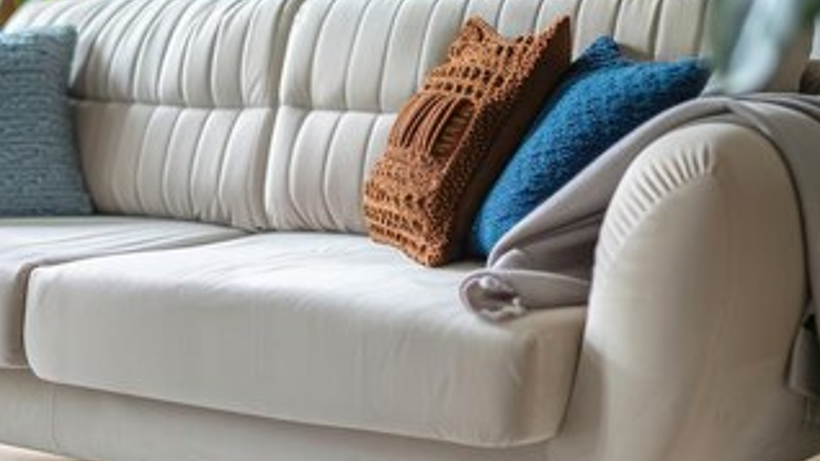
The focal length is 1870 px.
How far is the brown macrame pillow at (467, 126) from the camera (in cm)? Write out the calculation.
Opposite edges: (563, 16), (422, 266)
Physical span ≈ 41.7 cm
Span in the image = √((563 - 422)² + (266 - 16)²) = 287 px
Distance = focal length × physical span / span in the image = 1870 × 41.7 / 287 = 271.7 cm
